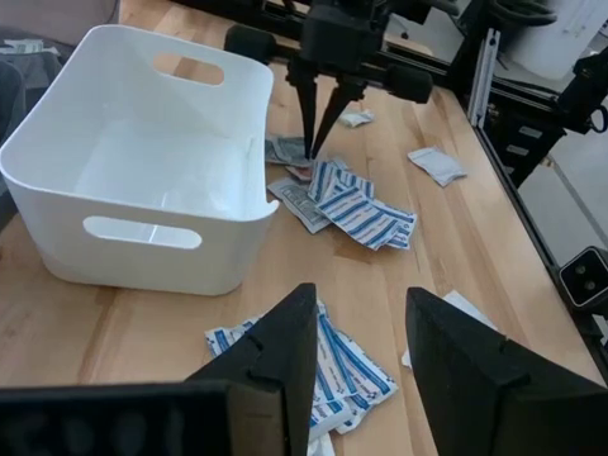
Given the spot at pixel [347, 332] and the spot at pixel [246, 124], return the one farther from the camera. spot at pixel [246, 124]
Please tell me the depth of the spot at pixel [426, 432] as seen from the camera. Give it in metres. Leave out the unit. 0.247
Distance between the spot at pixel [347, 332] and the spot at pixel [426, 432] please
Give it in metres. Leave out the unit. 0.079
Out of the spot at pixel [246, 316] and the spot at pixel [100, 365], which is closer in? spot at pixel [100, 365]
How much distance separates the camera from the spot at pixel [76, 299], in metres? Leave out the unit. 0.249
